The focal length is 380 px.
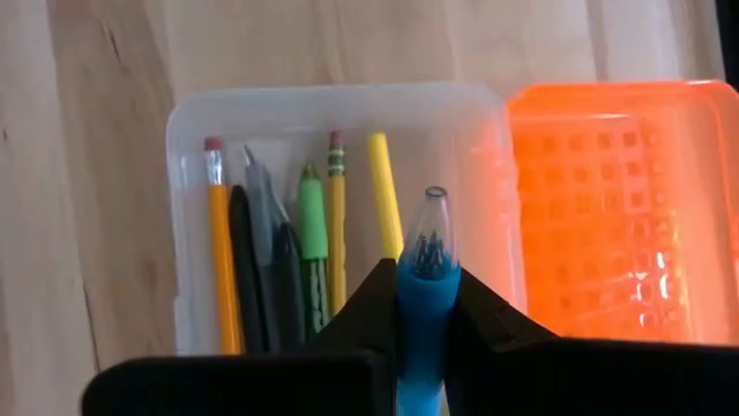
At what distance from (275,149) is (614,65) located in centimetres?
20.2

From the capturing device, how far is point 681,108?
0.665 feet

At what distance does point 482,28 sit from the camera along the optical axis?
200mm

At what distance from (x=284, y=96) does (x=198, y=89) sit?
0.038m

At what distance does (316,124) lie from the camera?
0.579 ft

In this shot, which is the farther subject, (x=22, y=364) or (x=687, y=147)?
(x=687, y=147)

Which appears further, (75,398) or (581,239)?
(581,239)

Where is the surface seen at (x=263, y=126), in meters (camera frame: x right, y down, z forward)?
(-0.051, -0.037, 0.170)

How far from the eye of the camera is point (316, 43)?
17.9 centimetres

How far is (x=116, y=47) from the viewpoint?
0.519 feet

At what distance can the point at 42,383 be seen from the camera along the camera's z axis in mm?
147

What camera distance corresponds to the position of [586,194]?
20.1cm

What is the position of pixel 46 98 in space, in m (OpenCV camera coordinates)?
(-0.135, -0.044, 0.151)

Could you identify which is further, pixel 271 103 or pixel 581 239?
pixel 581 239

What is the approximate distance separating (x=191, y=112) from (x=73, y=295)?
89 millimetres

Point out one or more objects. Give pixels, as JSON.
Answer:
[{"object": "clear cap", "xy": [427, 268]}, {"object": "clear plastic rectangular supply box", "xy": [186, 151]}]

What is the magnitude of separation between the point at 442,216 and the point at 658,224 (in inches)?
7.81

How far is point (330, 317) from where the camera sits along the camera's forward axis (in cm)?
15.9
